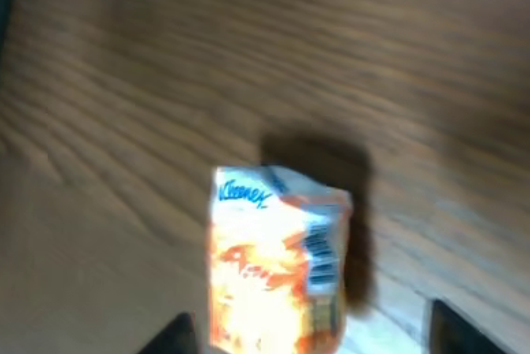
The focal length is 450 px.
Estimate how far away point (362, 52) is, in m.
0.183
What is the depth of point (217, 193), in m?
0.168
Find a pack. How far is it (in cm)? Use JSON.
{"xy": [275, 282], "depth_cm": 15.5}
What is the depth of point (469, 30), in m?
0.165
